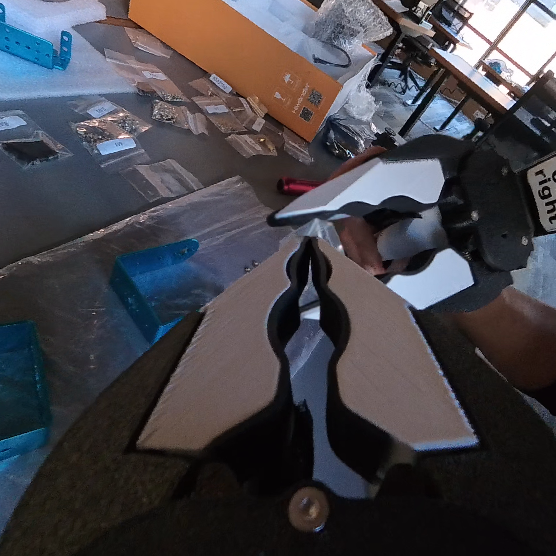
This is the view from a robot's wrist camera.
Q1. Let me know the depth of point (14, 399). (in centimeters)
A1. About 19.4 centimeters

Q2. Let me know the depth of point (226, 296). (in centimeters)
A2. About 10.2 centimeters

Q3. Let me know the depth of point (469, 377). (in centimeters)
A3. About 7.3 centimeters

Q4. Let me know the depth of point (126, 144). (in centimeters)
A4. About 32.9 centimeters

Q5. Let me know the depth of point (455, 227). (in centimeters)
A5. About 19.8 centimeters

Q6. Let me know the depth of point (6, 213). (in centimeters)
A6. About 25.3 centimeters

